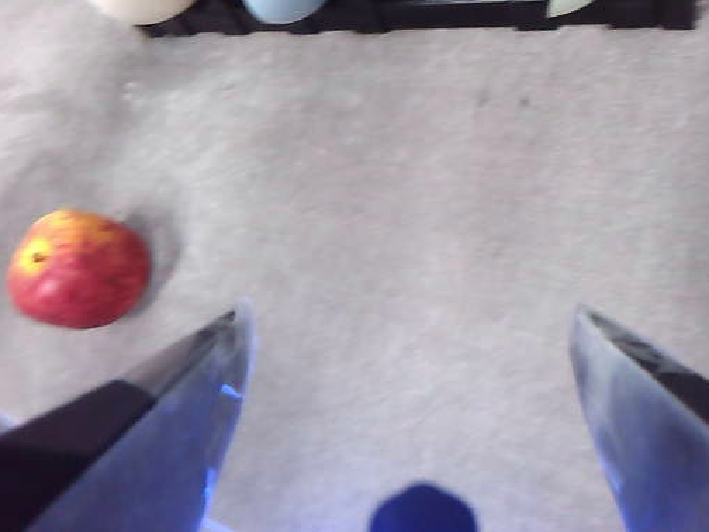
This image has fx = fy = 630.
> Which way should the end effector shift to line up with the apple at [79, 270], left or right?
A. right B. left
B
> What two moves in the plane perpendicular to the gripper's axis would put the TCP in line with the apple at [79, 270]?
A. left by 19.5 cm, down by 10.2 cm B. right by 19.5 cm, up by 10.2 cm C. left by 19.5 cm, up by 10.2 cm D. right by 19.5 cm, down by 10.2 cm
A
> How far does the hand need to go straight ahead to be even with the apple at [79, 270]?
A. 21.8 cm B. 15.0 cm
A
